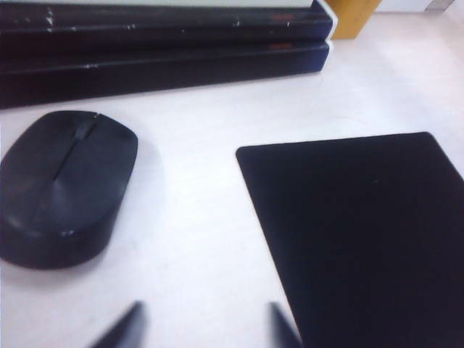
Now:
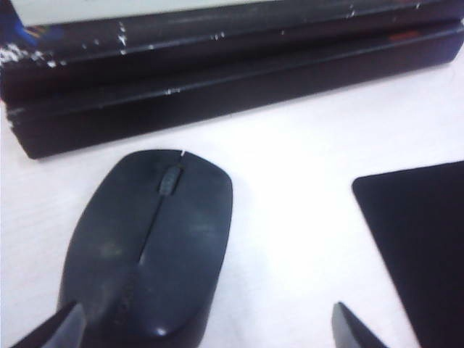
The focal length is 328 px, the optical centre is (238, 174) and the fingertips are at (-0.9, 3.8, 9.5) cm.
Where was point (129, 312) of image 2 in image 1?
[46, 214]
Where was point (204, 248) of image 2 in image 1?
[109, 179]
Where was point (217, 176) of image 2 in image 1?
[124, 132]
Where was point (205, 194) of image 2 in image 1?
[113, 143]
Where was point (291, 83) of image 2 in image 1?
[192, 72]
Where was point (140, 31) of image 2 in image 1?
[65, 16]
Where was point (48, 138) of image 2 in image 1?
out of view
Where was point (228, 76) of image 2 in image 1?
[138, 60]
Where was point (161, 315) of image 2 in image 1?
[71, 217]
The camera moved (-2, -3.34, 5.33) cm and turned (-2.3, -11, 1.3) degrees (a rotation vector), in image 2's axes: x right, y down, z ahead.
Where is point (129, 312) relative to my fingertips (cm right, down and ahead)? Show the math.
Same point in image 1: (46, 214)
Lens distortion: small
With the camera's turn undone = (46, 214) rotated by (2.3, 11, -1.3) degrees = (124, 201)
Shift in y = 201 - 312 = -111 px
Pixels from centre = 201 - 174 = 27 px
Depth = (focal length × move down - pixels from centre × move ahead) / shift = (328 × (-3.34) - 27 × 5.33) / (-111) = (-1095.52 - 143.91) / (-111) = -1239.43 / (-111) = 11.2 cm
Right of the camera = (x - centre x) × depth / focal length = (129 - 238) × 11.2 / 328 = -3.7 cm
Down from the camera = (y - centre y) × depth / focal length = (312 - 174) × 11.2 / 328 = 4.7 cm
Offset = (right, down, depth) - fingertips = (-3.7, 4.7, 11.2) - (-0.9, 3.8, 9.5) = (-2.8, 0.9, 1.7) cm
Would closing now pinch that exact spot? maybe
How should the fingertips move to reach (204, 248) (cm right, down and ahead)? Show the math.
Same point in image 1: (109, 179)
Lens distortion: small
With the camera's turn undone = (109, 179) rotated by (2.3, 11, -1.3) degrees = (177, 168)
Shift in y = 168 - 248 = -80 px
Pixels from centre = 168 - 174 = -6 px
Depth = (focal length × move down - pixels from centre × move ahead) / shift = (328 × (-3.34) - (-6) × 5.33) / (-80) = (-1095.52 - (-31.98)) / (-80) = -1063.54 / (-80) = 13.3 cm
Right of the camera = (x - centre x) × depth / focal length = (204 - 238) × 13.3 / 328 = -1.4 cm
Down from the camera = (y - centre y) × depth / focal length = (248 - 174) × 13.3 / 328 = 3.0 cm
Offset = (right, down, depth) - fingertips = (-1.4, 3.0, 13.3) - (-0.9, 3.8, 9.5) = (-0.5, -0.8, 3.8) cm
Would closing now pinch that exact spot? no
